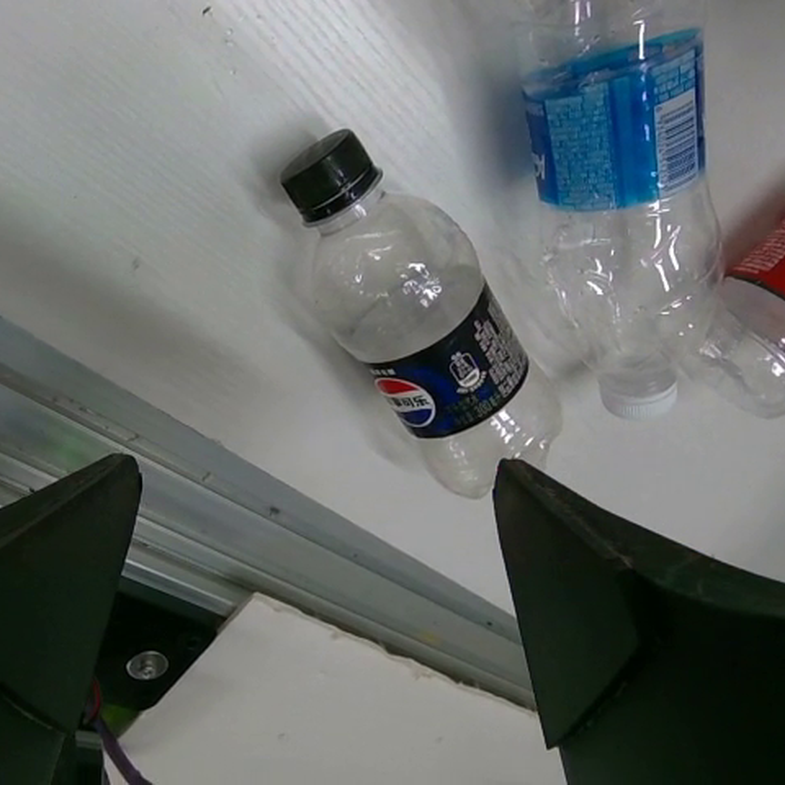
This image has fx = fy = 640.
Reading the image from right to left, which do you come to first, the blue-labelled bottle at pixel (619, 164) or the dark-labelled bottle at pixel (422, 352)? Answer in JSON. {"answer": "the blue-labelled bottle"}
If the blue-labelled bottle at pixel (619, 164) and the dark-labelled bottle at pixel (422, 352) were packed in a box in reverse order from how the photo shows them, which side would the dark-labelled bottle at pixel (422, 352) be on, left or right? Answer in JSON. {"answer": "right"}
If fog creeps into the image from the top edge, which of the dark-labelled bottle at pixel (422, 352) or the blue-labelled bottle at pixel (619, 164) is swallowed first? Answer in JSON. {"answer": "the blue-labelled bottle"}
